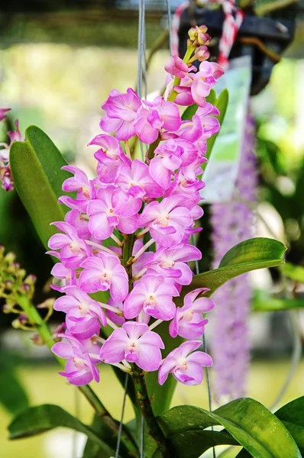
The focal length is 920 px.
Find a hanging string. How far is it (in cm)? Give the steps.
Position in the image: (204, 340)
Opposite edges: (193, 233), (210, 411)
Size in pixels = √((210 - 193)² + (411 - 233)²) = 179 px
Actual size ≈ 10.6 cm
Depth = focal length · actual size / size in pixels = 920 · 10.6 / 179 = 54.5 cm
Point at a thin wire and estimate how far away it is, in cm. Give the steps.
Position in the image: (142, 437)
Opposite edges: (142, 416), (142, 457)
Size in pixels = 457 - 416 = 41 px
Actual size ≈ 2.3 cm
Depth = focal length · actual size / size in pixels = 920 · 2.3 / 41 = 51.6 cm
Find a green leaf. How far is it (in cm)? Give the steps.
Position in the image: (39, 179)
Opposite edges: (30, 126), (46, 246)
Size in pixels = √((46 - 30)² + (246 - 126)²) = 121 px
Actual size ≈ 7.7 cm
Depth = focal length · actual size / size in pixels = 920 · 7.7 / 121 = 58.5 cm
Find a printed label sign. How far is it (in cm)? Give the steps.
Position in the image: (229, 133)
Opposite edges: (214, 202), (244, 56)
Size in pixels = √((244 - 214)² + (202 - 56)²) = 149 px
Actual size ≈ 12.0 cm
Depth = focal length · actual size / size in pixels = 920 · 12.0 / 149 = 74.1 cm
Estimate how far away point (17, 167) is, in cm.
57.0
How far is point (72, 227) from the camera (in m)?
0.496
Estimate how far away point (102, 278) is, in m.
0.480
